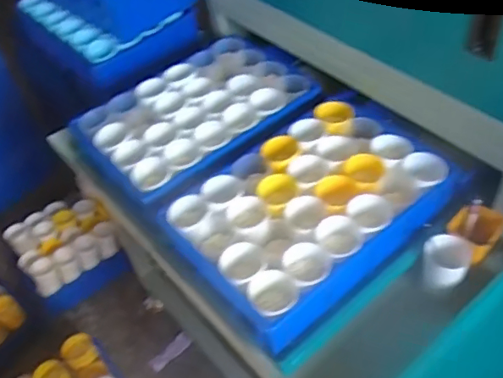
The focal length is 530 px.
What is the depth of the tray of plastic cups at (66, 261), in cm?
153.2
